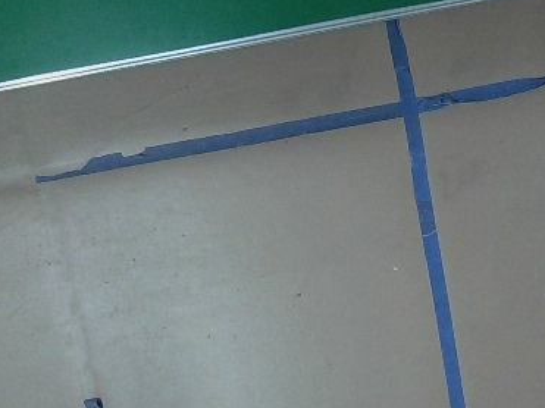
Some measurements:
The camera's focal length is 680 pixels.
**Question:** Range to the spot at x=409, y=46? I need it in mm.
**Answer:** About 435 mm

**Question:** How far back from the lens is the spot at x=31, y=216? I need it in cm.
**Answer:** About 47.5 cm

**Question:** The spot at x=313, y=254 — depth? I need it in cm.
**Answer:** About 45.6 cm

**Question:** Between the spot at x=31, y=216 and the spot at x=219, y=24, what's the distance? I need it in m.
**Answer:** About 0.197 m

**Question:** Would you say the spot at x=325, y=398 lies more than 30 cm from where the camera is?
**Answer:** Yes

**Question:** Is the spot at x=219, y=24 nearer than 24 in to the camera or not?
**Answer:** Yes

